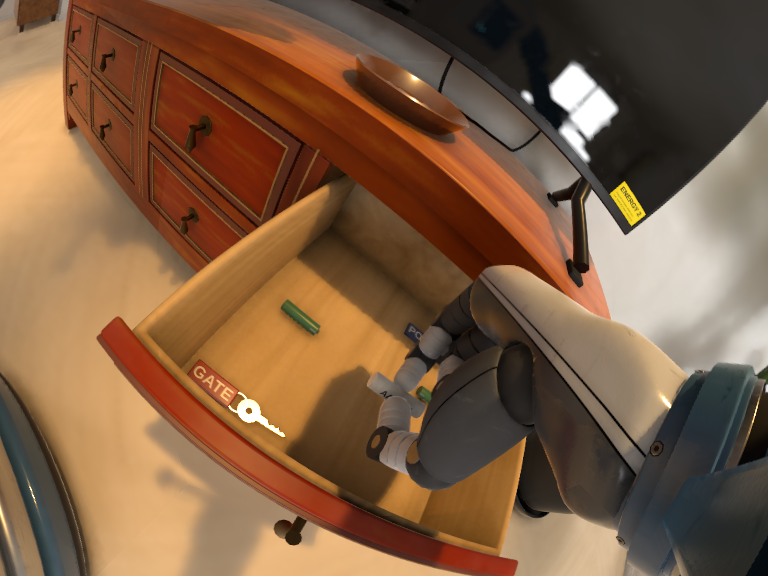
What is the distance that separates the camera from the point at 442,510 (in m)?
0.240

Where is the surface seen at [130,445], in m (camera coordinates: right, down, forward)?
(-0.478, 0.297, 0.341)

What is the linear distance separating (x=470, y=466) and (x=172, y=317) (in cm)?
18.4

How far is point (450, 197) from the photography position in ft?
0.774

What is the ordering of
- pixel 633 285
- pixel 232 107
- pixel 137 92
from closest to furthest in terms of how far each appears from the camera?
pixel 232 107, pixel 137 92, pixel 633 285

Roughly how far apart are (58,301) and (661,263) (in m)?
1.421

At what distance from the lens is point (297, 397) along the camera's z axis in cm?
26.8

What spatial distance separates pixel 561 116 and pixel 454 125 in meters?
0.165

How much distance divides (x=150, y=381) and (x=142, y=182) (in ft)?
1.863

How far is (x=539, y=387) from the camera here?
0.256 ft

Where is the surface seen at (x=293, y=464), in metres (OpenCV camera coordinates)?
(-0.050, 0.097, 0.134)

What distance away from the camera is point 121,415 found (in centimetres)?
35.8

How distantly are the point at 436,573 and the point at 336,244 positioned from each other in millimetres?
819

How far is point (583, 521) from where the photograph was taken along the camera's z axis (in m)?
0.802

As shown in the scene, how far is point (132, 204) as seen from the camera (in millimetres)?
568

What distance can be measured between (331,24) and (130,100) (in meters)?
0.464

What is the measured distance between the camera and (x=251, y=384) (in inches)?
9.81

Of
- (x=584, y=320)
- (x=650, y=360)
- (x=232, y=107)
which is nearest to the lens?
(x=650, y=360)

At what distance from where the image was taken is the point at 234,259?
187 millimetres

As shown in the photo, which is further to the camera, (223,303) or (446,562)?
(223,303)

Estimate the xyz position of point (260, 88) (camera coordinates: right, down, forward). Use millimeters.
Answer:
(-129, -209, 235)

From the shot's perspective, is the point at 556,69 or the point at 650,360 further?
the point at 556,69

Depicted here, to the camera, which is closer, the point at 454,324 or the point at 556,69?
the point at 454,324
